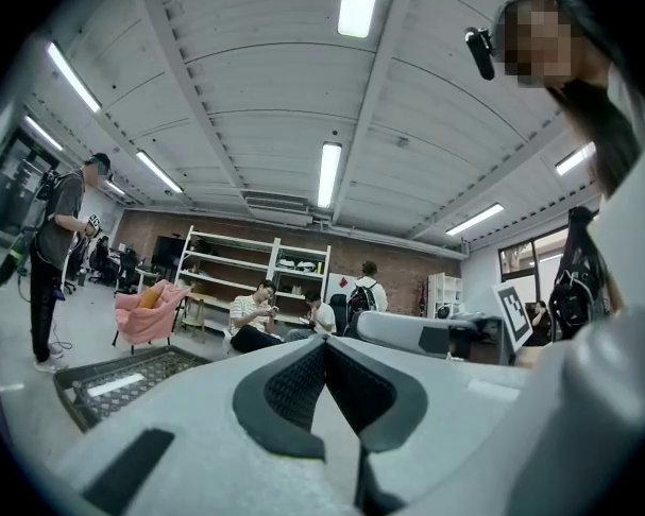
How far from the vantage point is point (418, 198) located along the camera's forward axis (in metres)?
2.533

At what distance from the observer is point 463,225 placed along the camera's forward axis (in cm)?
240.4

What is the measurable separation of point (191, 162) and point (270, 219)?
1.990m

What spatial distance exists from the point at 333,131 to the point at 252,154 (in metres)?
1.287

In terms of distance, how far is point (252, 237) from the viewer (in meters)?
3.672

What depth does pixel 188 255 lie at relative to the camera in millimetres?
2913

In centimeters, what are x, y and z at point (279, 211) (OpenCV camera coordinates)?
(-87.1, -95.0, 317.5)

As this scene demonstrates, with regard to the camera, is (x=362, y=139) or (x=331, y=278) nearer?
(x=362, y=139)

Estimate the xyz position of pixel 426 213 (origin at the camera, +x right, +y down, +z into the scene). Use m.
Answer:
(2.163, -0.925, 2.944)

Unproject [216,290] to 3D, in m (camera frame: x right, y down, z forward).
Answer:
(-2.372, 0.720, 3.184)

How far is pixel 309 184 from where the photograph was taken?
2.706 meters

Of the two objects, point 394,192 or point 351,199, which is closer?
point 394,192

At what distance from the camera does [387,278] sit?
3703 millimetres

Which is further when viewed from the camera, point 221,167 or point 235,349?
point 221,167

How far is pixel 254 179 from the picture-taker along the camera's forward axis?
8.945ft

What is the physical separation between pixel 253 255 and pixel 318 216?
5.670 ft

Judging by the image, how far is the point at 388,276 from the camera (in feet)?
12.210

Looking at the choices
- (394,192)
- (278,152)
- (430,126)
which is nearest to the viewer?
(430,126)

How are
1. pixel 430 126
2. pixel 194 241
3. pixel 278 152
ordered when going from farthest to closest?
1. pixel 194 241
2. pixel 278 152
3. pixel 430 126

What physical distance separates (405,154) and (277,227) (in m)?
3.027

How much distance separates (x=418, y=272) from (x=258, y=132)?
4.431m

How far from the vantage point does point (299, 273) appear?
2.887 metres

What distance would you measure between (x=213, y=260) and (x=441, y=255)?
231.55 inches
